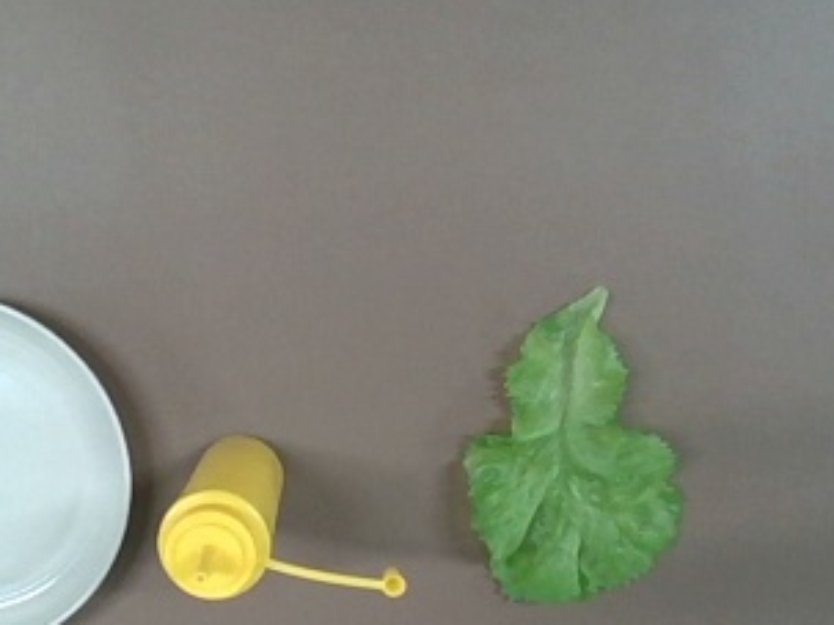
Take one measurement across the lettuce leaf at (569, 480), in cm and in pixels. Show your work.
Physical span: about 14.0 cm
Edge pixels: (518, 357), (614, 588)
Span in pixels = sqrt((614 - 518)^2 + (588 - 357)^2) = 250 px
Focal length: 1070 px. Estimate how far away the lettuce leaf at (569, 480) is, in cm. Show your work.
Depth = focal length * physical span / span in pixels = 1070 * 14.0 / 250 = 59.9 cm
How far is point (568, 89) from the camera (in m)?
0.547
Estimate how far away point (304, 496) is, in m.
0.589
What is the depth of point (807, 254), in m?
0.562
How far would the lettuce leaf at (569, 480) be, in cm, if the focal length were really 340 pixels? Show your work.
Depth = focal length * physical span / span in pixels = 340 * 14.0 / 250 = 19.0 cm
